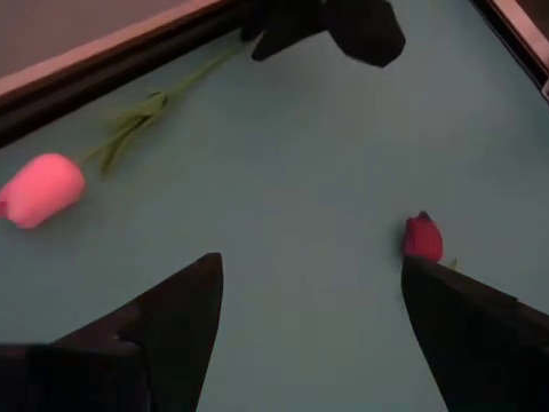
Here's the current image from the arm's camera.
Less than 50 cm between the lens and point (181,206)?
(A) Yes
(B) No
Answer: A
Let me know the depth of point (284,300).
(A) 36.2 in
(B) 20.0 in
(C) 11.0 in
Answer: C
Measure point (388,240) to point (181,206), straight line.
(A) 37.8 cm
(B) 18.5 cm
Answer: B
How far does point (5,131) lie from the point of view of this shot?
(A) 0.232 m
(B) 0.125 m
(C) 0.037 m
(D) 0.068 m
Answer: A
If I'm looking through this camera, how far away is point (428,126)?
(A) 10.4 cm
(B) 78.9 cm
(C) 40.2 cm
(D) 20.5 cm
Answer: C
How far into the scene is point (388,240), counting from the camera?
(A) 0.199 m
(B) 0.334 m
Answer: B
